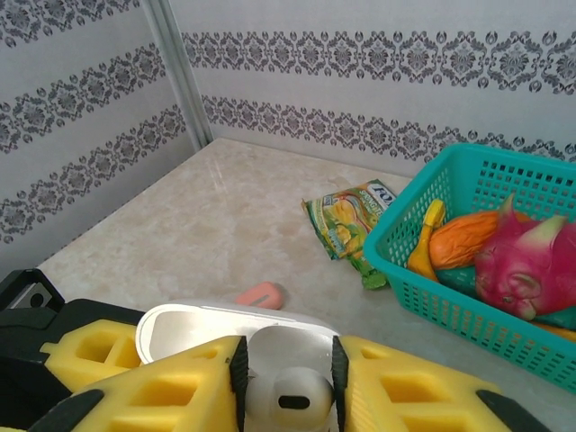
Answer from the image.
Tell me the distance from the camera to the pink case at column 261, row 294. Report lengths in centimeters. 45.6 cm
Checking: how far is the surface at column 250, row 109 from my camera right now (centimeters)? 75.4 cm
If you stretched a string from the pink case at column 261, row 294 straight to the surface at column 18, row 353, how long would it be (centimeters)? 35.7 cm
The surface at column 184, row 380 vs the surface at column 80, row 182, which is nearer the lens? The surface at column 184, row 380
Camera distance of the surface at column 18, row 353 (centimeters)? 10.7 cm
Would the surface at column 96, row 87 be more than 100 cm from the camera in this shot? (Y/N) N
